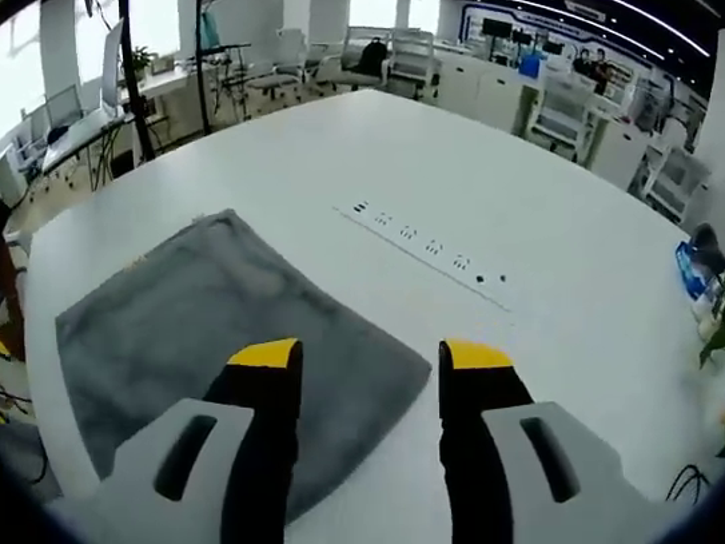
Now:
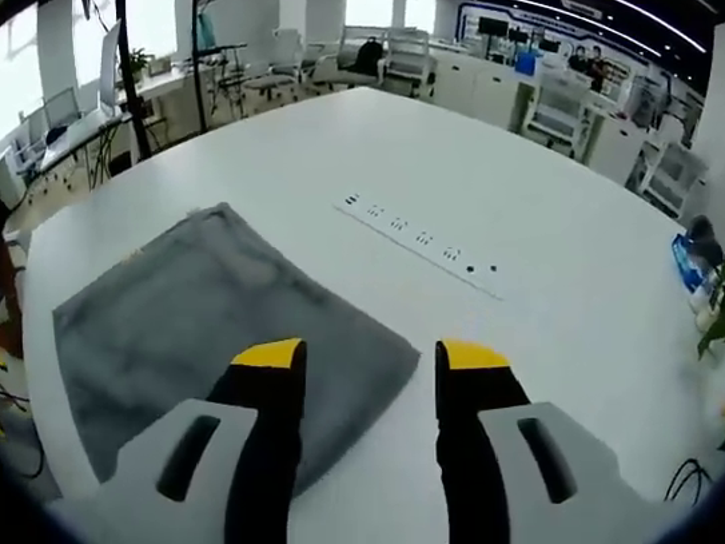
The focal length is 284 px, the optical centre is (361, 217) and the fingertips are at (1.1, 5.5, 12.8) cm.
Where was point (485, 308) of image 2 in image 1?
[493, 318]
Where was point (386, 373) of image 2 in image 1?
[396, 386]
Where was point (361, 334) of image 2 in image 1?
[370, 347]
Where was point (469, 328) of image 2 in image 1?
[477, 337]
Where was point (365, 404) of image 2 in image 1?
[374, 418]
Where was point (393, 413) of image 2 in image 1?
[402, 427]
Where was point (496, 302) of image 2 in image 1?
[504, 313]
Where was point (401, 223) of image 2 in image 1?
[410, 232]
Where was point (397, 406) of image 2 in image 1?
[406, 421]
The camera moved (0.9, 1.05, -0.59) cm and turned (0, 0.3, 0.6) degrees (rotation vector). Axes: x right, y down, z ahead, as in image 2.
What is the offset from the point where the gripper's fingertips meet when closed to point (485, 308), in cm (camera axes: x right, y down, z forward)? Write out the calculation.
Match in image 1: (493, 318)
Lens distortion: too large to triangulate
Estimated depth: about 28.1 cm
Right of the camera: about 13.6 cm
Down from the camera: about 10.0 cm
Offset = (right, down, depth) - fingertips = (13.6, 10.0, 28.1) - (1.1, 5.5, 12.8) = (12.5, 4.5, 15.3) cm
Between the fingers? no
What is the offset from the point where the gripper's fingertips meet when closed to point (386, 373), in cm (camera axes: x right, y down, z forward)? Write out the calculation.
Match in image 1: (396, 386)
Lens distortion: too large to triangulate
Estimated depth: about 22.4 cm
Right of the camera: about 2.2 cm
Down from the camera: about 13.8 cm
Offset = (right, down, depth) - fingertips = (2.2, 13.8, 22.4) - (1.1, 5.5, 12.8) = (1.1, 8.3, 9.6) cm
Between the fingers? no
